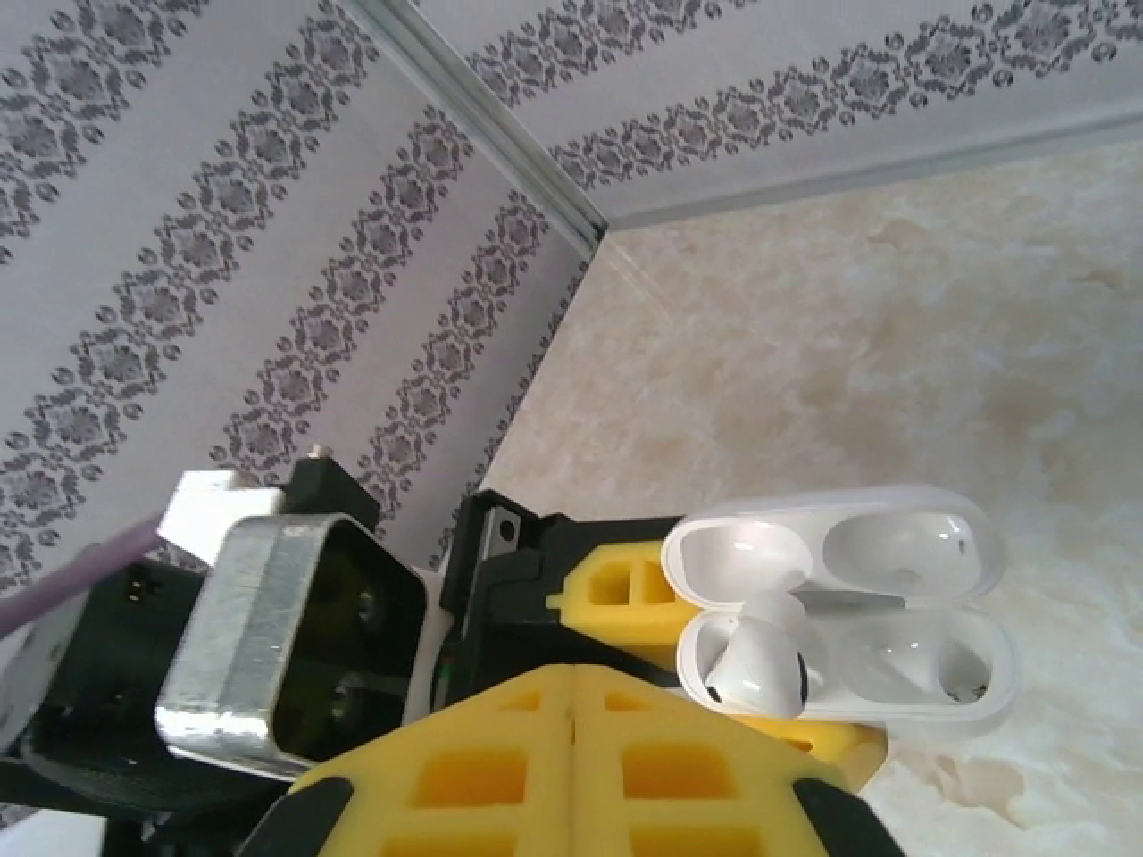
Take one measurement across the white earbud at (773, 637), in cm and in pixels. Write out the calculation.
Physical size ≈ 2.3 cm
Edge pixels: (750, 709), (788, 594)
Size in pixels = √((788 - 750)² + (709 - 594)²) = 121 px
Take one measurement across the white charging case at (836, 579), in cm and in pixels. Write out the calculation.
Physical size ≈ 4.0 cm
Edge pixels: (828, 493), (851, 721)
Size in pixels = √((851 - 828)² + (721 - 493)²) = 229 px
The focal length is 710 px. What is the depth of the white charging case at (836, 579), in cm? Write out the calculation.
Depth = focal length × physical size / size in pixels = 710 × 4.0 / 229 = 12.4 cm
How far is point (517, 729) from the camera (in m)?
0.073
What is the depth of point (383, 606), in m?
0.139
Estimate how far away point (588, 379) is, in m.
0.726
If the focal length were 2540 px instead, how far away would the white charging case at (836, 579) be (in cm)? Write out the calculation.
Depth = focal length × physical size / size in pixels = 2540 × 4.0 / 229 = 44.4 cm
